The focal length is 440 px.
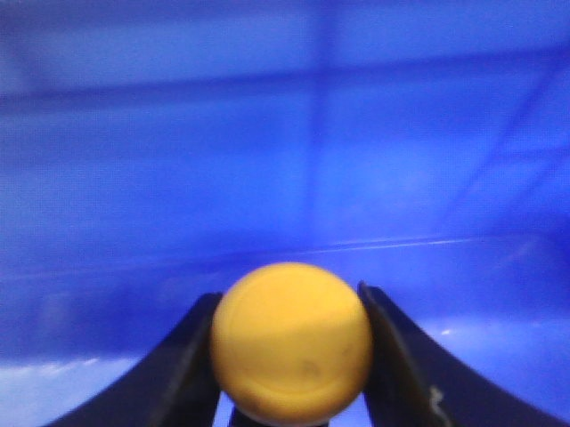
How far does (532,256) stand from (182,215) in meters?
0.177

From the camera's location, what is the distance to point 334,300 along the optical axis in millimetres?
97

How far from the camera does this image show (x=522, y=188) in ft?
0.621

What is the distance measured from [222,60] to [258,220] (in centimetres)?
9.0

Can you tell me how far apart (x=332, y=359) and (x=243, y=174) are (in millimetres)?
84

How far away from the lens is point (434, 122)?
143 millimetres

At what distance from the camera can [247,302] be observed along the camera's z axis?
0.318 ft

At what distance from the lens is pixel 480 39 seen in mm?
116

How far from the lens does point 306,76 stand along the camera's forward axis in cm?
12.0

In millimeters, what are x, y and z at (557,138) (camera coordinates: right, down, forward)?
(99, -23, 159)

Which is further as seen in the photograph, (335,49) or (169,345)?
(335,49)

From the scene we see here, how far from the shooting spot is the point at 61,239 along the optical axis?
189 millimetres

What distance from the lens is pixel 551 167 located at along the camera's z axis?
0.177 meters

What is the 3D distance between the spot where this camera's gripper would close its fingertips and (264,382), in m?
0.030

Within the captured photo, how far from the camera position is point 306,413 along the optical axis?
0.086 m

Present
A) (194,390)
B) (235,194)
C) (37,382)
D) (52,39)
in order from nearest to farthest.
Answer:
(194,390)
(52,39)
(235,194)
(37,382)

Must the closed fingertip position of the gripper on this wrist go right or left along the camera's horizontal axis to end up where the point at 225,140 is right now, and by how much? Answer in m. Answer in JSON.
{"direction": "left", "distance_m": 0.021}

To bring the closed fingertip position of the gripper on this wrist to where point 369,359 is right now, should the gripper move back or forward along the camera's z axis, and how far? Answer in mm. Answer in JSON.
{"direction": "back", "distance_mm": 20}

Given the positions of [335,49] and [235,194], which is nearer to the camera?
[335,49]

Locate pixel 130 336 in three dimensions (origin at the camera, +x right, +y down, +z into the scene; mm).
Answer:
(-73, 64, 211)

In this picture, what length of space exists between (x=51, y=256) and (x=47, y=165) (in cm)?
7.6

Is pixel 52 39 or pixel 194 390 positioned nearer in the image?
pixel 194 390

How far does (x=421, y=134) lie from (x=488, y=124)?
0.87 inches

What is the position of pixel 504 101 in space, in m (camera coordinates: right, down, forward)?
(0.069, -0.032, 0.138)

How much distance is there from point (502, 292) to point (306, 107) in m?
0.153

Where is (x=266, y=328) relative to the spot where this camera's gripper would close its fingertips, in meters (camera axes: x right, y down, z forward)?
(-0.006, -0.005, -0.023)

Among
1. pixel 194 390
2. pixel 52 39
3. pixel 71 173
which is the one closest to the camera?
pixel 194 390
